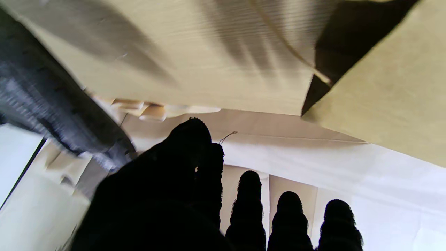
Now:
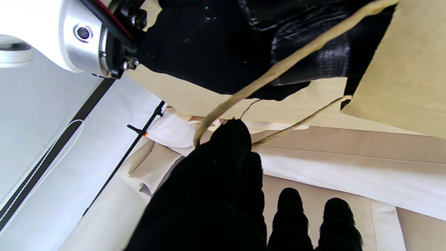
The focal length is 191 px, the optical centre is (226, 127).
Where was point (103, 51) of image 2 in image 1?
out of view
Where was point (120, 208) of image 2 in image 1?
[39, 204]
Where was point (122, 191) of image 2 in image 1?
[40, 186]
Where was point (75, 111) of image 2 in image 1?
out of view
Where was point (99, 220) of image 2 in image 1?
[15, 220]
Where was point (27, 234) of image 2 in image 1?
out of view
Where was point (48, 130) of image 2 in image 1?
out of view
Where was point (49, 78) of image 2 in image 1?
out of view
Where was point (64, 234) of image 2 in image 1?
out of view
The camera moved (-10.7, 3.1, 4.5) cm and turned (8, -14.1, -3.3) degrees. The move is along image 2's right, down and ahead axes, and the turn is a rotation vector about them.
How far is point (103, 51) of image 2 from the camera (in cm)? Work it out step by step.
Match in image 1: out of view, so can't triangulate
Estimated depth ≈ 14.1 cm
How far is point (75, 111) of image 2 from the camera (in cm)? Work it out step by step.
Match in image 1: out of view, so can't triangulate
Estimated depth ≈ 85.7 cm
